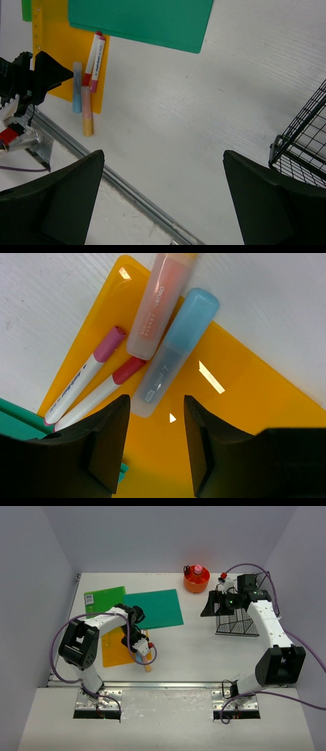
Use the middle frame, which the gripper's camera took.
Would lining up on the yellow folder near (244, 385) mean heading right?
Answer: Yes
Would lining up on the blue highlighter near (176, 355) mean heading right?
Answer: Yes
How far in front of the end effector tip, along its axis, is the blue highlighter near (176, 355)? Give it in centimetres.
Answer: About 2.6 centimetres
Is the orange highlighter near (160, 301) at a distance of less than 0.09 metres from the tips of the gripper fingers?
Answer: Yes
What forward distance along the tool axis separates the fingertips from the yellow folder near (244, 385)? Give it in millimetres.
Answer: About 28 millimetres
